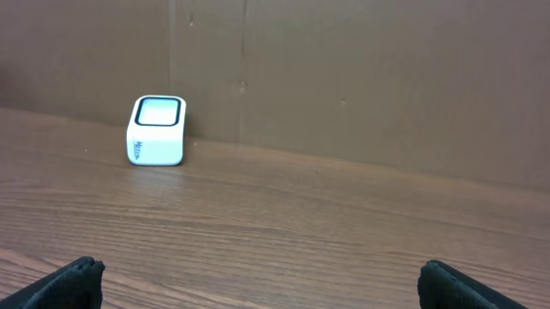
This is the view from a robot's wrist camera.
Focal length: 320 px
Operator: I'd like the distance from the camera to the point at x=506, y=290.
Robot: Roughly 13.8 in
Operator: I'd like the distance from the camera to the point at x=529, y=203.
Robot: Roughly 21.4 in
Operator: I'd like the distance from the camera to the point at x=130, y=30.
Robot: Roughly 23.8 in
Operator: I'd like the distance from the camera to the point at x=71, y=173.
Robot: Roughly 18.9 in
Operator: I'd like the distance from the camera to the point at x=244, y=283.
Robot: Roughly 12.7 in
Operator: I'd like the distance from the camera to the point at x=216, y=294.
Robot: Roughly 12.0 in
